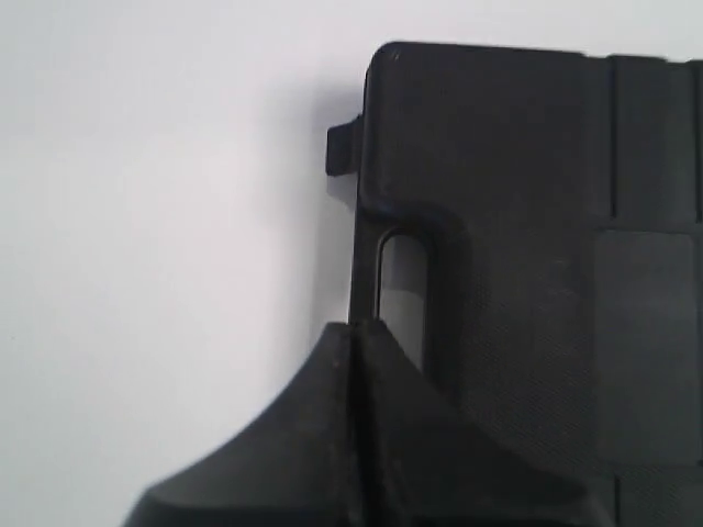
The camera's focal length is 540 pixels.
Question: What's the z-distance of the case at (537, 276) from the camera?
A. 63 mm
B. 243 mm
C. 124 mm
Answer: B

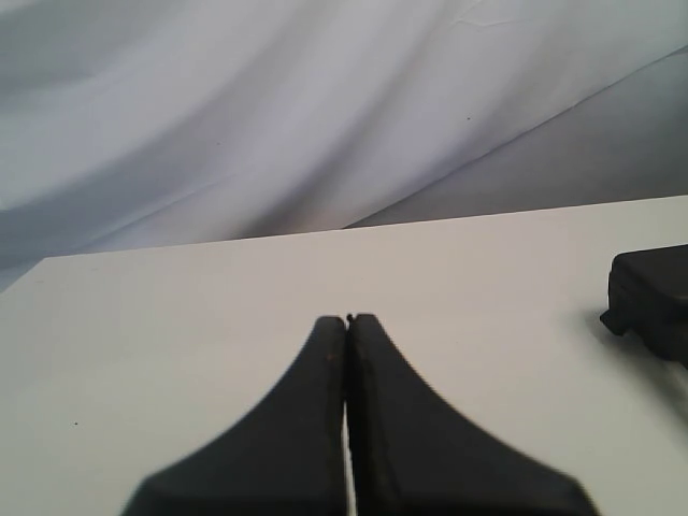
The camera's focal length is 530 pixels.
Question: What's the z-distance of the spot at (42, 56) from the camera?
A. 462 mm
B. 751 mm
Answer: B

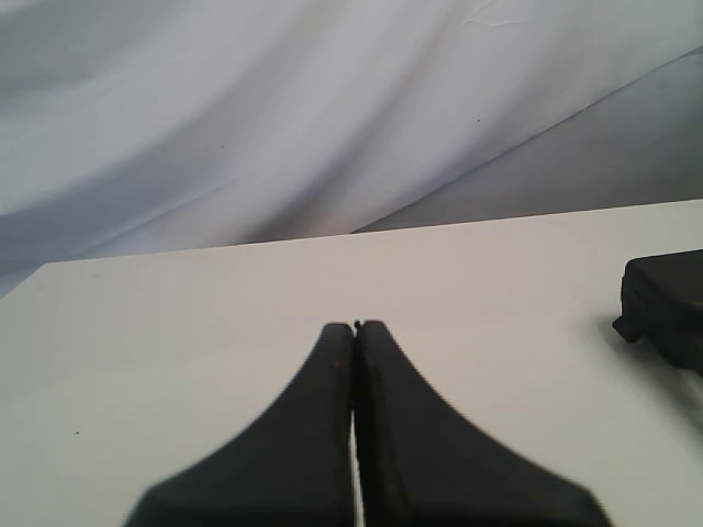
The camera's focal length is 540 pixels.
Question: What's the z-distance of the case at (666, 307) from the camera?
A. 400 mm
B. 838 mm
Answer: A

